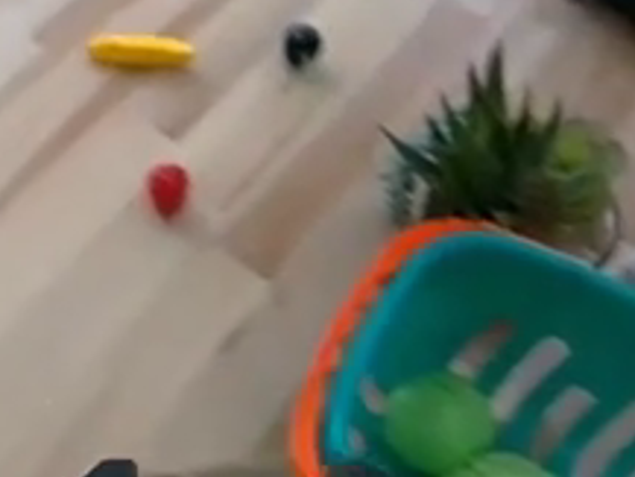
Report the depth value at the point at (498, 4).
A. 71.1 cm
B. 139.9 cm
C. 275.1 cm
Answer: A
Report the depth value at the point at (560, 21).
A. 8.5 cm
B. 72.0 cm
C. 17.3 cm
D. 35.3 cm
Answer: B
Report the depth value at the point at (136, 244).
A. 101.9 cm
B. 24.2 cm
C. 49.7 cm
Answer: C
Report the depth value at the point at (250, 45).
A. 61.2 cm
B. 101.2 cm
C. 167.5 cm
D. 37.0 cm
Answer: A
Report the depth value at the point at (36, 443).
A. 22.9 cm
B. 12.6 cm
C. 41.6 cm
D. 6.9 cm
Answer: C
